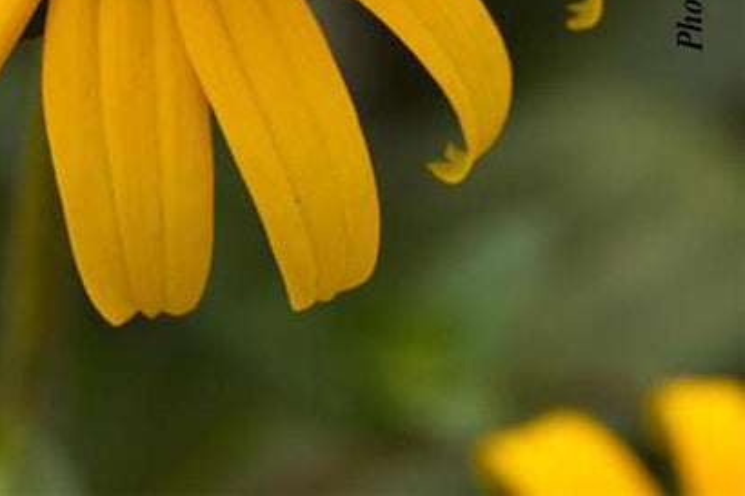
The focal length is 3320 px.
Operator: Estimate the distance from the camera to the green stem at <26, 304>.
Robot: 198 millimeters or so.
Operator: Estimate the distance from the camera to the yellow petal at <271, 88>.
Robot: 166 millimeters or so.
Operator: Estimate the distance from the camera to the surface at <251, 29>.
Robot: 168 millimeters or so.
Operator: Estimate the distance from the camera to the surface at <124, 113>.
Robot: 165 millimeters or so.
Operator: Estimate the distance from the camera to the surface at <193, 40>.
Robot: 167 millimeters or so.
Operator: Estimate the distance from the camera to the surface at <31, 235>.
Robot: 190 millimeters or so.
